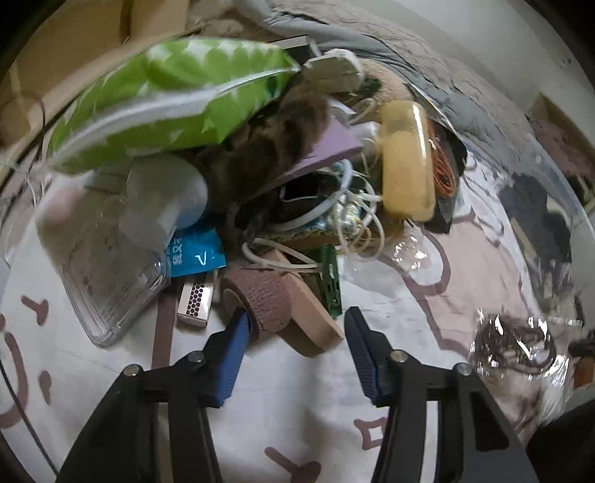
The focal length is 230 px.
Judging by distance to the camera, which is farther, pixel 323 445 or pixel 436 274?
pixel 436 274

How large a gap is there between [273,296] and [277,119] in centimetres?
10.4

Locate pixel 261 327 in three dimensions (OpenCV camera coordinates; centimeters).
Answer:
(-1.9, 4.0, 12.0)

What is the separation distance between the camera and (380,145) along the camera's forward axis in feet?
0.64

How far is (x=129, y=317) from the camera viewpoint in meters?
0.11

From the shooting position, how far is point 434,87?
51.7 cm

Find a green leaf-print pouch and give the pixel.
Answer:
(179, 100)

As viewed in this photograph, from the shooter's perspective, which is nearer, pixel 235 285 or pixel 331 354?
pixel 235 285

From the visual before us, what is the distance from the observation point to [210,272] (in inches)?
5.21

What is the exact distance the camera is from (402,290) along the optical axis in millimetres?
188

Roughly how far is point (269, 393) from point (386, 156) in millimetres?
211

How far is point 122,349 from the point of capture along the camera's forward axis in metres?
0.10

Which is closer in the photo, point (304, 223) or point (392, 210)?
point (304, 223)

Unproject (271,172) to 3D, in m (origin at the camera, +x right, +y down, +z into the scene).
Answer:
(-0.014, -0.048, 0.127)

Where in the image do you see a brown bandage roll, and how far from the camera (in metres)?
[262, 297], 0.122 metres

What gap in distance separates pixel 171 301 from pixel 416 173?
0.22m

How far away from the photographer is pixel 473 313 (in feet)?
0.64

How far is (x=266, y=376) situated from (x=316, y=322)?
0.05 metres

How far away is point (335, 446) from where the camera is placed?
0.10 m
